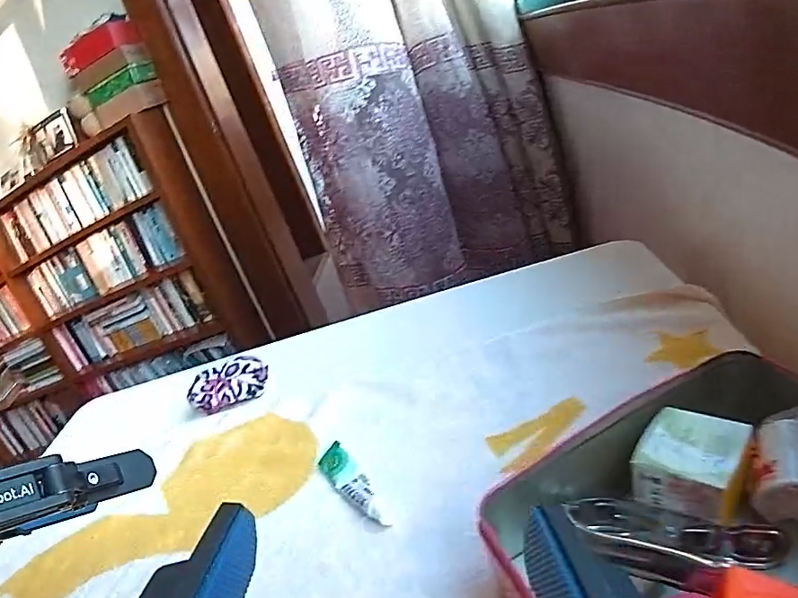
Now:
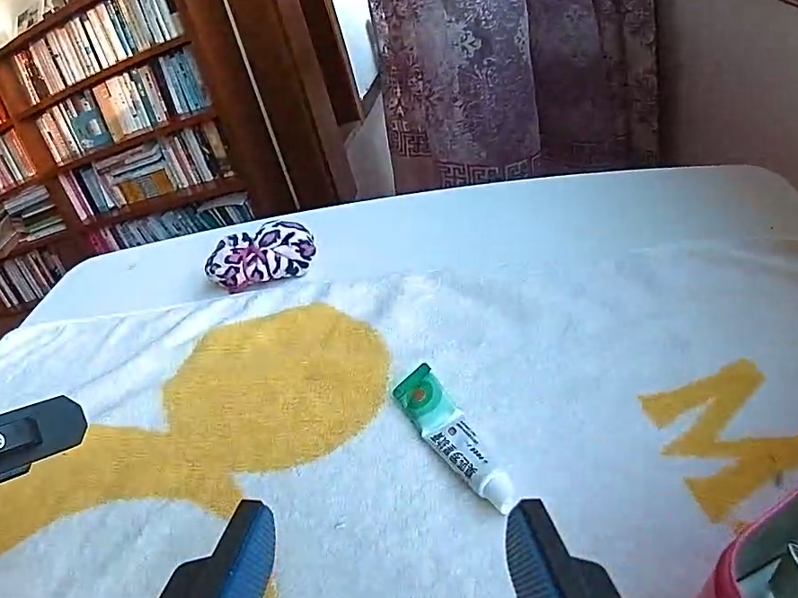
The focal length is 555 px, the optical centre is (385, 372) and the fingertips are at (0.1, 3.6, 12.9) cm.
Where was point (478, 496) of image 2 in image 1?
[370, 518]
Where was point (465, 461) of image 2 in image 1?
[360, 497]
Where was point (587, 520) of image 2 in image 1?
[442, 524]
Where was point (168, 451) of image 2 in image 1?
[168, 524]
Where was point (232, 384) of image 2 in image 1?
[210, 475]
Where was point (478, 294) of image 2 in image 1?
[380, 389]
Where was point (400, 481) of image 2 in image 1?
[321, 517]
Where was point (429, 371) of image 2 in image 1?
[339, 445]
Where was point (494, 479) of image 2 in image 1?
[378, 504]
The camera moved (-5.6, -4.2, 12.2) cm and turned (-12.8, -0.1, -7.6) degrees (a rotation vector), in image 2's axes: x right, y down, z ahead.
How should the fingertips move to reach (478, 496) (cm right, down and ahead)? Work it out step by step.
In image 1: (370, 518)
Lens distortion: small
Corrected for the turn = (370, 518) rotated by (12.8, 0.1, 7.6) degrees = (361, 388)
Disparity in x = 361 - 478 = -117 px
Pixels from centre = 361 - 385 = -24 px
Depth = (focal length * move right - pixels from centre * move ahead) / disparity = (555 * (-5.6) - (-24) * 12.2) / (-117) = (-3108 - (-292.8)) / (-117) = -2815.2 / (-117) = 24.1 cm
Right of the camera: about 4.2 cm
Down from the camera: about 5.6 cm
Offset = (right, down, depth) - fingertips = (4.2, 5.6, 24.1) - (0.1, 3.6, 12.9) = (4.1, 2.0, 11.2) cm
Between the fingers? no
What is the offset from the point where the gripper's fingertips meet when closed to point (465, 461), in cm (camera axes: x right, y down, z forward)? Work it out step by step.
In image 1: (360, 497)
Lens distortion: small
Corrected for the turn = (360, 497) rotated by (12.8, 0.1, 7.6) degrees = (354, 367)
Disparity in x = 354 - 465 = -111 px
Pixels from centre = 354 - 385 = -31 px
Depth = (focal length * move right - pixels from centre * move ahead) / disparity = (555 * (-5.6) - (-31) * 12.2) / (-111) = (-3108 - (-378.2)) / (-111) = -2729.8 / (-111) = 24.6 cm
Right of the camera = (x - centre x) * depth / focal length = (465 - 385) * 24.6 / 555 = 3.5 cm
Down from the camera = (y - centre y) * depth / focal length = (461 - 372) * 24.6 / 555 = 3.9 cm
Offset = (right, down, depth) - fingertips = (3.5, 3.9, 24.6) - (0.1, 3.6, 12.9) = (3.4, 0.3, 11.7) cm
Between the fingers? no
